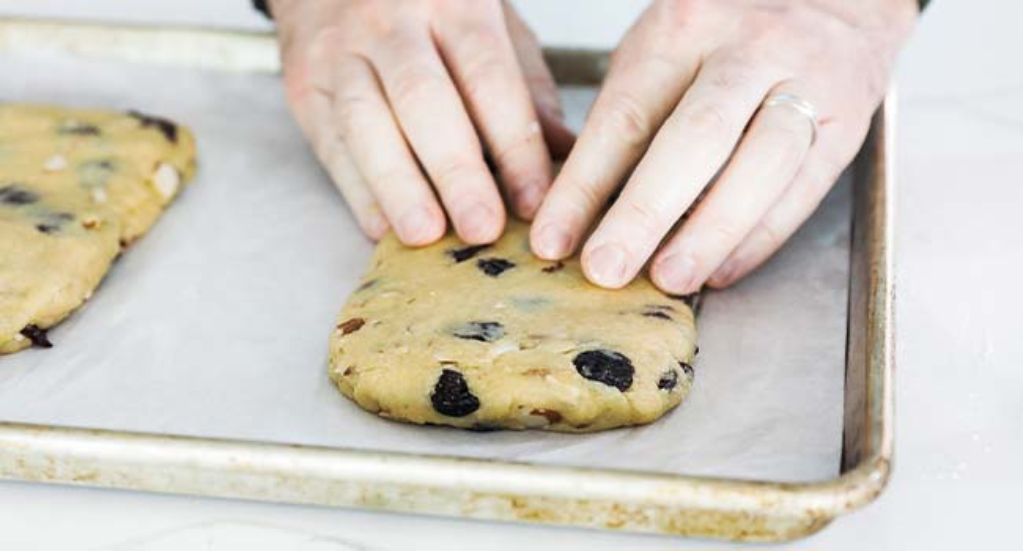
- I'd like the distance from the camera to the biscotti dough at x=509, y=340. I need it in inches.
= 26.5
